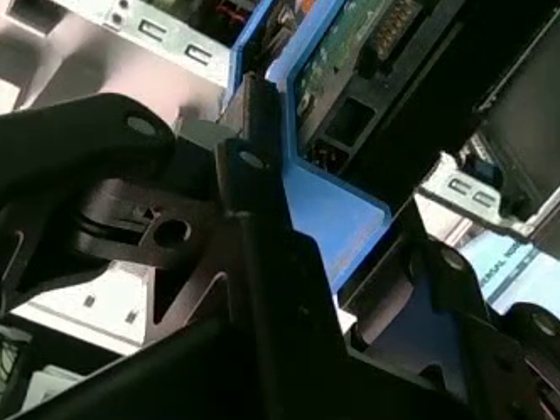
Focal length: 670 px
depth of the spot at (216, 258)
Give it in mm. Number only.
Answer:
100
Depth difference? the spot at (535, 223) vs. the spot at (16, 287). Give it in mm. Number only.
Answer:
249
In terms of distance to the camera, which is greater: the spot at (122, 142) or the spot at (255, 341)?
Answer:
spot at (122, 142)
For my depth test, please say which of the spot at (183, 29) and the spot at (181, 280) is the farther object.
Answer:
spot at (183, 29)
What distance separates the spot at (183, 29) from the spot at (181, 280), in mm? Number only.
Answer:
193
